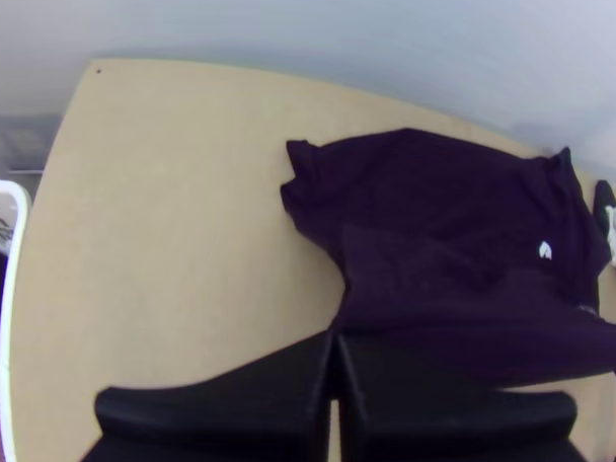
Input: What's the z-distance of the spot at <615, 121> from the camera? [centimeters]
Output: 50.8
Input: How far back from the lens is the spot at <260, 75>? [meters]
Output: 0.457
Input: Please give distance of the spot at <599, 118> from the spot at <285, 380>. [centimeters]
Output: 80.8
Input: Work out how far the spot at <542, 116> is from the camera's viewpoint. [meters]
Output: 0.548
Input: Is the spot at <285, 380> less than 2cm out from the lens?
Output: no
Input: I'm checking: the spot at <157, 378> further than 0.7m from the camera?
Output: no
